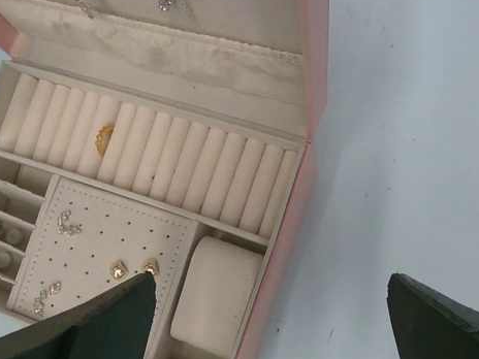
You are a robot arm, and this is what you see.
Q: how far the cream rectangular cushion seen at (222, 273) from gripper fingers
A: 0.100 m
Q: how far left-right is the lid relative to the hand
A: left: 0.011 m
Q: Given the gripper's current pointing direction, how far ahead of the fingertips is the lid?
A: 0.127 m
